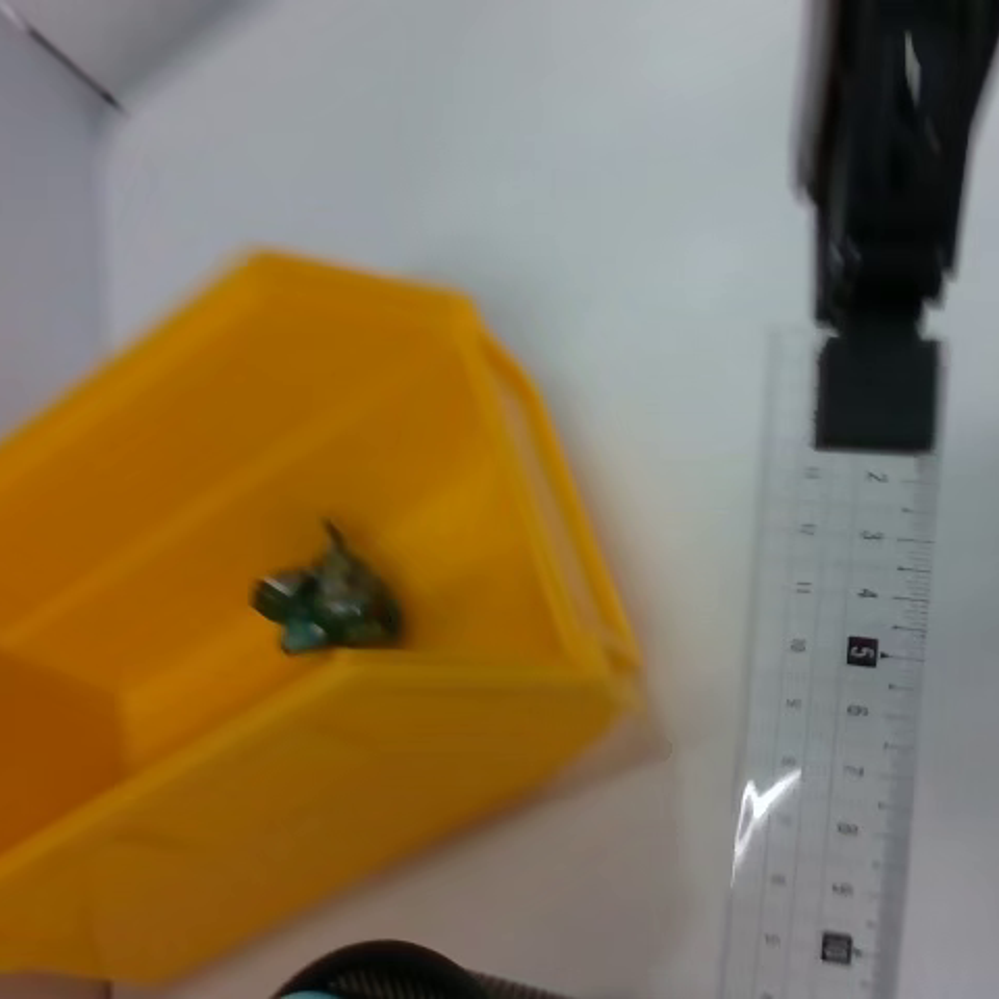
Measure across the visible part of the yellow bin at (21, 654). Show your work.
Actual size ≈ 16.9 cm
Edge pixels: (49, 410), (306, 905)
Size in the image = √((306 - 49)² + (905 - 410)²) = 558 px
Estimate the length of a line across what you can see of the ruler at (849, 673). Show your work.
Actual size ≈ 4.7 cm
Edge pixels: (749, 665), (921, 679)
Size in the image = √((921 - 749)² + (679 - 665)²) = 173 px
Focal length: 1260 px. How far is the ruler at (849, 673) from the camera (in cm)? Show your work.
Depth = focal length × actual size / size in the image = 1260 × 4.7 / 173 = 34.2 cm
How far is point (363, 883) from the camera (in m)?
0.40
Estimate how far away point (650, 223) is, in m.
0.45
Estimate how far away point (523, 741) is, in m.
0.34
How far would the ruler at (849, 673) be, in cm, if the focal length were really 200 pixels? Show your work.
Depth = focal length × actual size / size in the image = 200 × 4.7 / 173 = 5.4 cm
